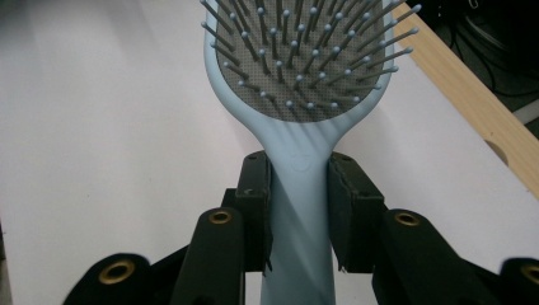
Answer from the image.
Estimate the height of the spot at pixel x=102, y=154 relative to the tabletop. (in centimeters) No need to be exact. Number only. 0
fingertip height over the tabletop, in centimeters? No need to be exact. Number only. 17
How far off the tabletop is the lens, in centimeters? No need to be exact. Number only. 28
